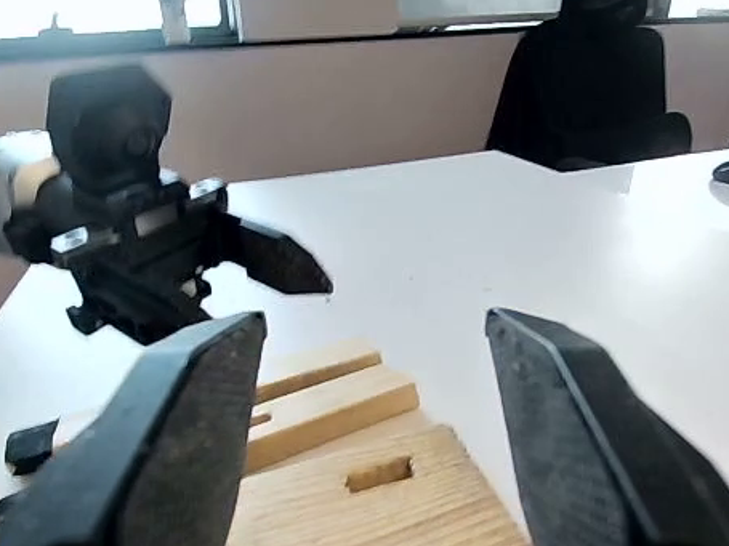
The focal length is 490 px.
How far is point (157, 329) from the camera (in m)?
0.229
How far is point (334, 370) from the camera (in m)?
0.340
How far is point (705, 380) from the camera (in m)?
0.336
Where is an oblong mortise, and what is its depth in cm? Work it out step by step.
Pixel: (393, 471)
Opposite edges: (345, 483), (411, 465)
Size in the image = sqrt((411 - 345)^2 + (483 - 465)^2) = 68 px
True size ≈ 3.5 cm
Distance from the camera = focal length * true size / size in the image = 490 * 3.5 / 68 = 25.2 cm
